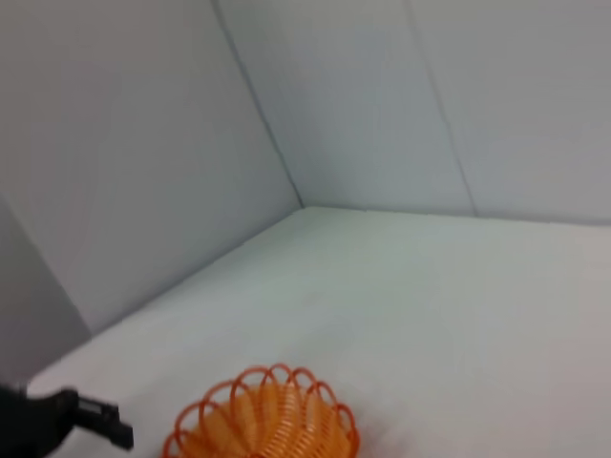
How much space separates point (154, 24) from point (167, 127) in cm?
15.2

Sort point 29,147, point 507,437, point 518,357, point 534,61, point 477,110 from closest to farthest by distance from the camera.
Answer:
point 507,437, point 518,357, point 534,61, point 477,110, point 29,147

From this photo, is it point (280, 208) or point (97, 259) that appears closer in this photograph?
point (97, 259)

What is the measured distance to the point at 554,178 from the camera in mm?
561

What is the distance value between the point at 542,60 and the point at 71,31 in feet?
2.084

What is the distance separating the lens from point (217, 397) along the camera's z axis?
1.756 ft

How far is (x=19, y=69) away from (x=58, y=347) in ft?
2.149

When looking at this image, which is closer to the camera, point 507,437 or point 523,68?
point 507,437

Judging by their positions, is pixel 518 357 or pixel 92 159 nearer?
pixel 518 357

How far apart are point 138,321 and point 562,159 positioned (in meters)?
0.588

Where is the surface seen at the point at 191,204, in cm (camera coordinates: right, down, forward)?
(-19.3, -4.1, 92.5)

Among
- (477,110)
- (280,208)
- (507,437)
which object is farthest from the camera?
(280,208)

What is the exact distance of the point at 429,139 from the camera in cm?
67.5

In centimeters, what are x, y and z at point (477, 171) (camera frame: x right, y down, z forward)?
(18.2, -6.5, 63.8)

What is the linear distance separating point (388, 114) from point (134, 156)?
39.8 centimetres

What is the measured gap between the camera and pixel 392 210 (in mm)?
806

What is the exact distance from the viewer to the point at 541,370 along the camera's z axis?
1.283 feet

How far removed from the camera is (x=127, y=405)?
1.979 ft

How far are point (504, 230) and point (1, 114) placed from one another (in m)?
0.664

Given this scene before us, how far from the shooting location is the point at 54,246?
2.751 ft

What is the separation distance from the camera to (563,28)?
1.568ft

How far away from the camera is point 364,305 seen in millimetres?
581

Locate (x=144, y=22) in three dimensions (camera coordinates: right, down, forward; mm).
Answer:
(-248, -309, 867)
